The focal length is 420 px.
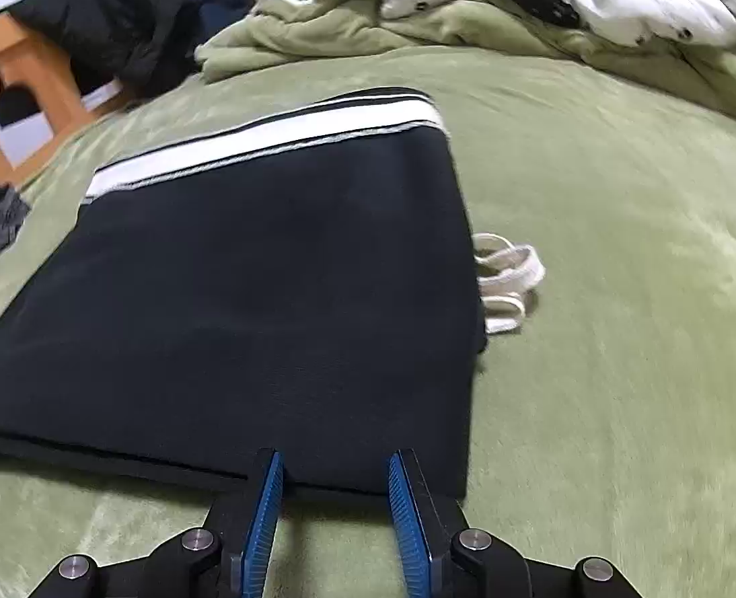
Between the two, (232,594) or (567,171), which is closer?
(232,594)

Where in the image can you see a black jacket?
(106, 27)

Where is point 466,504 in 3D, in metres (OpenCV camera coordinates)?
(0.037, 0.072, 0.133)

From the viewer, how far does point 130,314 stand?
0.174 metres

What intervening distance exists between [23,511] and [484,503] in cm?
22.8

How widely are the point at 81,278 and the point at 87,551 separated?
0.159m

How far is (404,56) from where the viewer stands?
0.597 meters

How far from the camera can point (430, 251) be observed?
16.4cm

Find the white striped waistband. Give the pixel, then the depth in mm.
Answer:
(274, 134), 257 mm

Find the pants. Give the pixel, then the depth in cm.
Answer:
(259, 301), 16.6 cm

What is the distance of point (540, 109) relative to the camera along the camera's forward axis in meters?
0.389

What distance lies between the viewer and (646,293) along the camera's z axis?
0.638ft

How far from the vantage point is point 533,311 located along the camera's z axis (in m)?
0.195

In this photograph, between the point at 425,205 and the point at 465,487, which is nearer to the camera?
the point at 465,487

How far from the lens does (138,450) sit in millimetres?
126

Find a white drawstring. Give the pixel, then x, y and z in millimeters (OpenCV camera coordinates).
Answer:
(509, 274), at (66, -13, 187)

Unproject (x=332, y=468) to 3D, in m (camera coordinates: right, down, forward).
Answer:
(-0.011, 0.053, 0.122)

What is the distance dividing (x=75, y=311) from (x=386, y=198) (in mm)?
175

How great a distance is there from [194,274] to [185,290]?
0.036 feet

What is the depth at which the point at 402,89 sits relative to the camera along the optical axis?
0.255 meters
